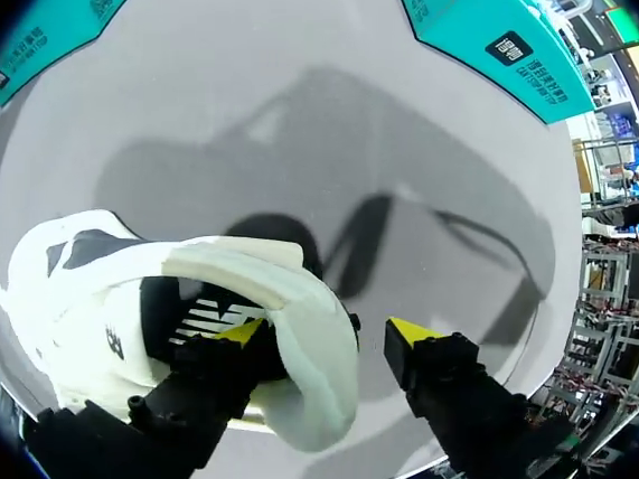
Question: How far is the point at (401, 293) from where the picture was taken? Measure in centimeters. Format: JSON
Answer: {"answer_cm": 18.8}

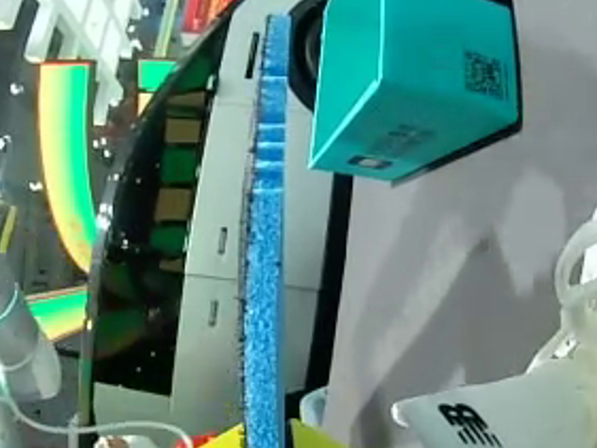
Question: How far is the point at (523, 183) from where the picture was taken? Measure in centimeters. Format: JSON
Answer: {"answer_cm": 36.1}

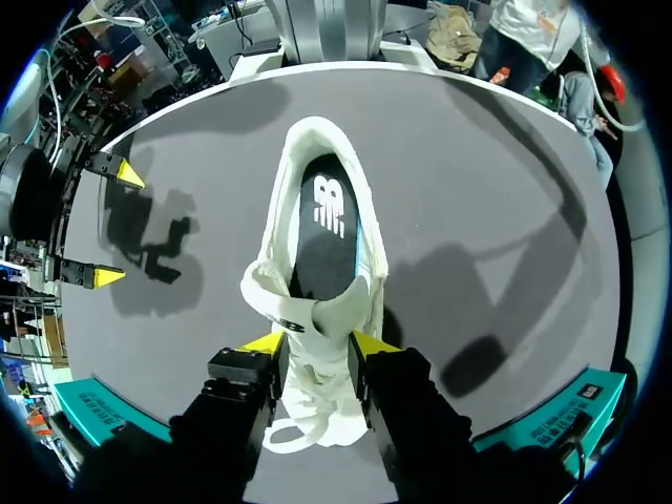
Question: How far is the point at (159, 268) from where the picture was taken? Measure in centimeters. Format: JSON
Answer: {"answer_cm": 25.3}

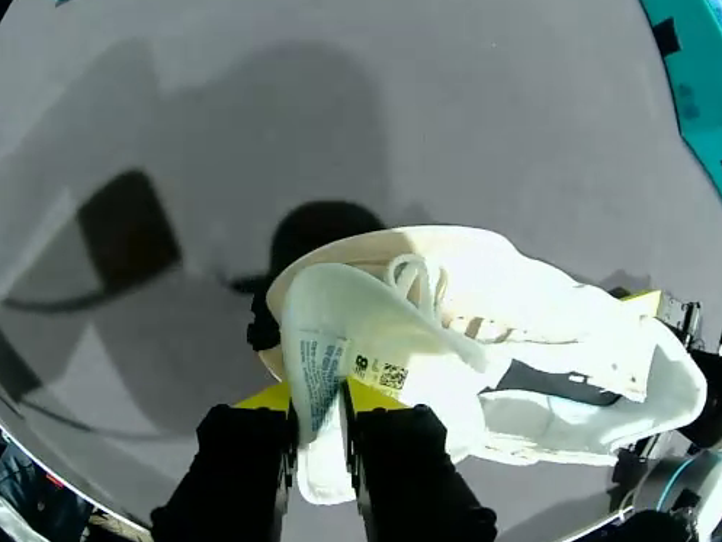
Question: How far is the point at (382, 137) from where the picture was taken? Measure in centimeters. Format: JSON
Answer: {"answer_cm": 16.6}

